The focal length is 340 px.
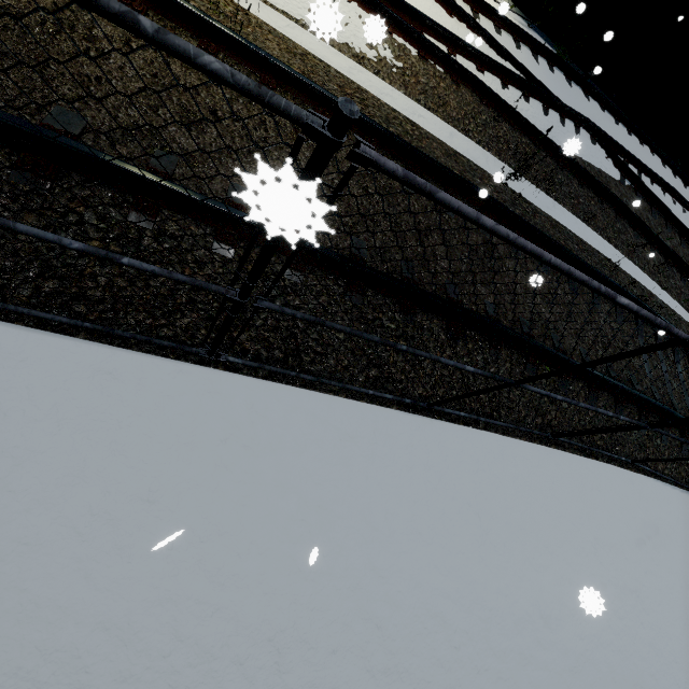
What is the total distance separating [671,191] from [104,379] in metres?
15.7

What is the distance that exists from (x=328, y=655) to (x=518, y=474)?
265 centimetres

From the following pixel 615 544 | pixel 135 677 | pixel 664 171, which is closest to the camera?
pixel 135 677

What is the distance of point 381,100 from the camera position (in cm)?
496

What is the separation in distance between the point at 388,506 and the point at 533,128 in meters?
7.50

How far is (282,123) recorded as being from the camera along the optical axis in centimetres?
367

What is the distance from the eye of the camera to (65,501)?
1994 millimetres

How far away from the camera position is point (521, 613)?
3283mm

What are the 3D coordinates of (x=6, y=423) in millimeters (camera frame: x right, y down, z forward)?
(-1941, 455, 1981)

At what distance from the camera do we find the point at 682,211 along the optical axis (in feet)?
37.6

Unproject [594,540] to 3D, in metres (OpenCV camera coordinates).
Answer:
(3.03, 2.37, 4.16)

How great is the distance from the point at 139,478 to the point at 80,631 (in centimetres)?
78

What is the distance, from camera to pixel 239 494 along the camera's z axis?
8.06 feet

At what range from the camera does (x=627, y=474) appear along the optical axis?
4992 millimetres

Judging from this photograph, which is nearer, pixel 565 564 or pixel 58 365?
pixel 58 365

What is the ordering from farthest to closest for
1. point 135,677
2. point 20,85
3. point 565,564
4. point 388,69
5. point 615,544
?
1. point 388,69
2. point 615,544
3. point 565,564
4. point 20,85
5. point 135,677

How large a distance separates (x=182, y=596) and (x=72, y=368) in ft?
5.19

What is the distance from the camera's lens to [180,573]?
2.14 metres

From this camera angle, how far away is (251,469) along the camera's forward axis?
8.35ft

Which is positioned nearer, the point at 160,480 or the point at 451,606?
the point at 160,480

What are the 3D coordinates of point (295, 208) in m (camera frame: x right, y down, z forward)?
(-0.07, -0.20, 0.50)

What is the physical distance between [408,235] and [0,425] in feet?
12.8

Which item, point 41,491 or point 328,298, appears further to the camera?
point 328,298
